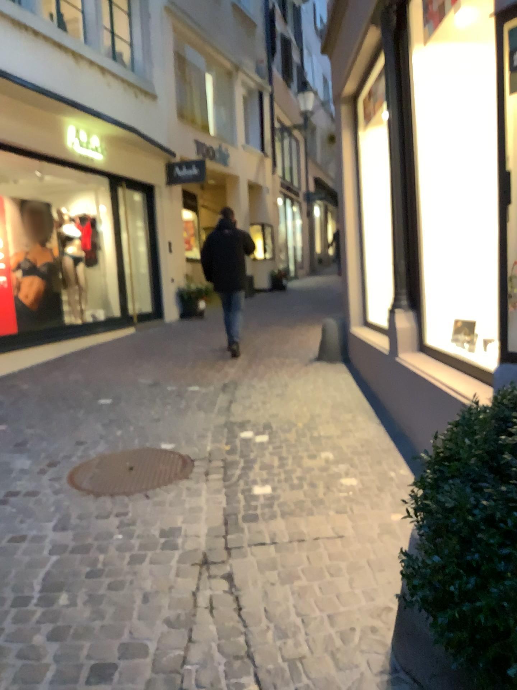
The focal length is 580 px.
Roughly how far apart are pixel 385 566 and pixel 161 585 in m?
0.88

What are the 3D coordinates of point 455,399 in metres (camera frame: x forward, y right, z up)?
(2.83, 0.97, -0.30)

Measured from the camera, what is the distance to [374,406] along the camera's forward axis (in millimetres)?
4328

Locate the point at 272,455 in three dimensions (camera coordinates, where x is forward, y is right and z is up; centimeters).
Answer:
(358, 9, -73)

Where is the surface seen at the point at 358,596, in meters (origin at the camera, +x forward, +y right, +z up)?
(2.09, 0.37, -0.94)

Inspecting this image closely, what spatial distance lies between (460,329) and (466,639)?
280cm

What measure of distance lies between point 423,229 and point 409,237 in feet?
0.32

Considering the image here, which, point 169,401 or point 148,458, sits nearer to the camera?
point 148,458

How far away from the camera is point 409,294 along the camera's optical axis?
148 inches

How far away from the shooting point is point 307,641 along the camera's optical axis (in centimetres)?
190

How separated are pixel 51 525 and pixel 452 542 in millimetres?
2326

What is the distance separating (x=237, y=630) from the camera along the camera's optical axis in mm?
1982

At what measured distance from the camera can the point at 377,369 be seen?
4465 mm

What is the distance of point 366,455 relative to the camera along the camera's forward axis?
11.3 feet

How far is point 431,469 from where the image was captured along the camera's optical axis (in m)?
1.10

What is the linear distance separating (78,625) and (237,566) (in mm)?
651

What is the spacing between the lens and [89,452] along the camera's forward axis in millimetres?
3723

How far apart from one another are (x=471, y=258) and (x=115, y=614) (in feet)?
9.35

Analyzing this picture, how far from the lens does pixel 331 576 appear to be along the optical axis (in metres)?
2.23

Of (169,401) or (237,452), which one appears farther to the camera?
(169,401)
